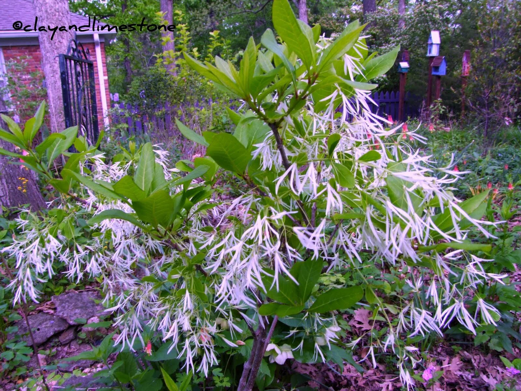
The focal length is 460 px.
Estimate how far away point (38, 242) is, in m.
0.946
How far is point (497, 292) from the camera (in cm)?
116.7
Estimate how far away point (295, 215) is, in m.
0.884
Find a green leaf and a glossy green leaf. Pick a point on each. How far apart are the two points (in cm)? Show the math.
Green leaf: at (457, 246), depth ≈ 79.3 cm
Glossy green leaf: at (91, 184), depth ≈ 84.9 cm
Offset in the image plane ≈ 66.4 cm
Depth offset = 84.9 − 79.3 = 5.6 cm
Straight-line distance = √(offset in the image plane² + depth offset²) = √(66.4² + 5.6²) = 66.6 cm
